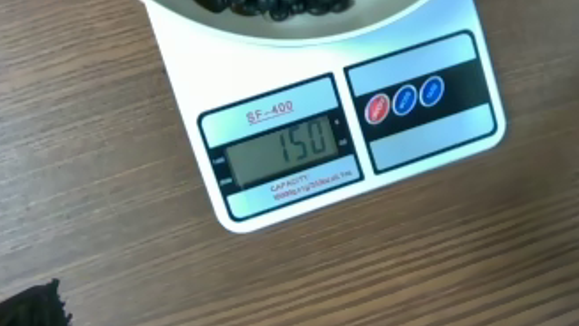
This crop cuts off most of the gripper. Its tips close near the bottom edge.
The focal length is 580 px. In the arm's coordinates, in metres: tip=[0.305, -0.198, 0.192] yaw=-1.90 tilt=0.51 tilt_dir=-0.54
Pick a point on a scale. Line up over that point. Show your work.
Scale: pixel (355, 167)
Where the gripper would land: (301, 201)
Gap right in the picture: about 0.027 m
Gap up in the picture: about 0.018 m
Picture right, in the arm's axes = (cos(yaw), sin(yaw)) = (cos(-1.90), sin(-1.90)) = (-0.323, -0.946)
Picture up, in the arm's axes = (-sin(yaw), cos(yaw)) = (0.946, -0.323)
Move = gap right * picture right + gap up * picture up = 0.027 * (-0.323, -0.946) + 0.018 * (0.946, -0.323) = (0.008, -0.031) m
New position = tip + move = (0.305, -0.198) + (0.008, -0.031) = (0.313, -0.229) m
Distance to move = sqrt(0.008^2 + (-0.031)^2) = 0.032 m
Lined up to begin with (within 0.02 m)? 0.032 >= 0.02, so no
